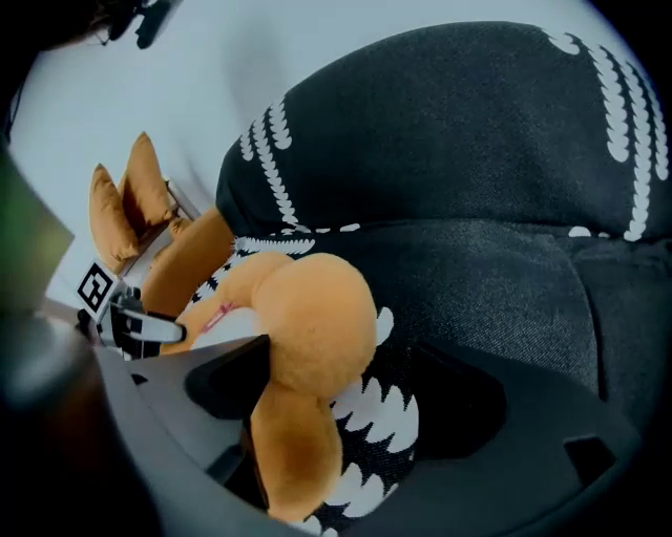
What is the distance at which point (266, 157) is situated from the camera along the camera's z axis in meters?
0.282

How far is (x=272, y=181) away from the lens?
31.1 centimetres

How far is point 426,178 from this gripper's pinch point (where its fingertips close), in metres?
0.230

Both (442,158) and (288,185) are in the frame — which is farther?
(288,185)

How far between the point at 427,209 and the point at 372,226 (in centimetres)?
9.7

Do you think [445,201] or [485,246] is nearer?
[485,246]

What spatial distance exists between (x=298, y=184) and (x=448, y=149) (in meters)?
0.257

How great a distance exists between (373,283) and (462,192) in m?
0.179

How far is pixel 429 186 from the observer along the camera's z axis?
0.624 feet

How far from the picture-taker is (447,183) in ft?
0.580

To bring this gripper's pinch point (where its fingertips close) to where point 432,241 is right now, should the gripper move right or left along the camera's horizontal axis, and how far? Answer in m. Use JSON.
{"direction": "right", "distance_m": 0.136}

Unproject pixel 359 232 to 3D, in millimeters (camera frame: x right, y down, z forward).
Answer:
(40, -60, 278)

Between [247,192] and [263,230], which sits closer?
[247,192]

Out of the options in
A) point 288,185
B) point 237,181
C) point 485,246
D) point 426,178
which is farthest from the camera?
point 237,181

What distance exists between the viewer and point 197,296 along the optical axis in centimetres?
34.8

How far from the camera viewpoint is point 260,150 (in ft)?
0.912

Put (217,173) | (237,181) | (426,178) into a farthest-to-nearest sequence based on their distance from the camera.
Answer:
(217,173)
(237,181)
(426,178)

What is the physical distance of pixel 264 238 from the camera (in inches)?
17.00

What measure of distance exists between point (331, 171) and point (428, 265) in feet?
0.691

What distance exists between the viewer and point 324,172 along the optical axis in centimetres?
25.0

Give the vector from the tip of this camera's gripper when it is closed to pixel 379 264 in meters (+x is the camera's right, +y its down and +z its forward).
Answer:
(0.064, -0.054, 0.106)

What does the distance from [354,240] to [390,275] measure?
0.101 metres

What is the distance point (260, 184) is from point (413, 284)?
37.8 cm

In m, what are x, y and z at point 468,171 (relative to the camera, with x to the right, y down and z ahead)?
(0.172, -0.124, 0.154)

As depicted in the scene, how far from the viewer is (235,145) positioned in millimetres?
318

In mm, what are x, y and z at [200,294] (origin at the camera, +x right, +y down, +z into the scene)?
(-375, 78, 351)
